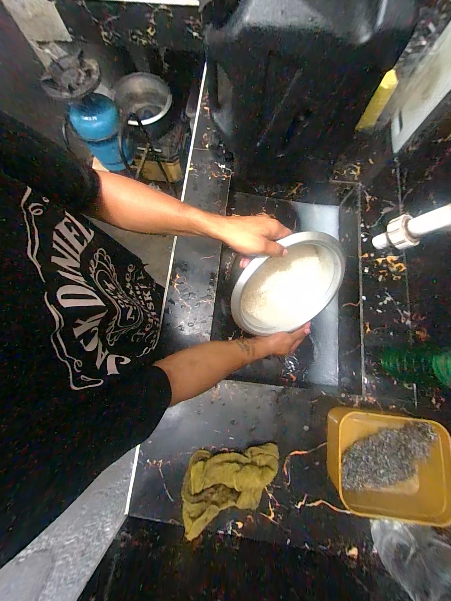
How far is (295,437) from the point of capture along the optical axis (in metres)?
0.443

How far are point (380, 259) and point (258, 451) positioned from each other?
1.694ft

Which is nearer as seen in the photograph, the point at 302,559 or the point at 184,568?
the point at 184,568

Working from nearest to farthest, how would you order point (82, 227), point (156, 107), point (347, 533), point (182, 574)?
point (82, 227) < point (182, 574) < point (347, 533) < point (156, 107)

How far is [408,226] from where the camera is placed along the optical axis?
20.3 centimetres

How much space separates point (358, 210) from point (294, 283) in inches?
10.39

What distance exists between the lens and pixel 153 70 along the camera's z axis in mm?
1244

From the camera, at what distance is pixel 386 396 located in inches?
18.28

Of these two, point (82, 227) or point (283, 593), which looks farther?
point (283, 593)

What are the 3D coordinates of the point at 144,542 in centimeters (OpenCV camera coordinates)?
(-13.7, 40.9, 36.3)

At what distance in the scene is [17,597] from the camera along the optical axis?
285mm

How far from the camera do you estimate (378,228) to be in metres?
0.538

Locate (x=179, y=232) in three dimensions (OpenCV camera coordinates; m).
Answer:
(-0.080, -0.118, 0.372)

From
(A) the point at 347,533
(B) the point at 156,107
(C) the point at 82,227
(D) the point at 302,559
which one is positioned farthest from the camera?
(B) the point at 156,107

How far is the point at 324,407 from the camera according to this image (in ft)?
1.502

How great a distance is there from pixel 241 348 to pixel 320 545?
389 mm

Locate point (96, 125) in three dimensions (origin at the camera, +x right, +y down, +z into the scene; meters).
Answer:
(-0.556, -0.760, 0.929)

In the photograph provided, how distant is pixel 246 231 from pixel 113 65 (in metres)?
1.681

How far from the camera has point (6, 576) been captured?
305 mm

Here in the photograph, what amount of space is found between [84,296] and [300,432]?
0.469 m

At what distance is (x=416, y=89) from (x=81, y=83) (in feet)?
3.607

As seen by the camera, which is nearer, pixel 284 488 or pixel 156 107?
pixel 284 488

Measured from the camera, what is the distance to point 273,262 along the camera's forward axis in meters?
0.481
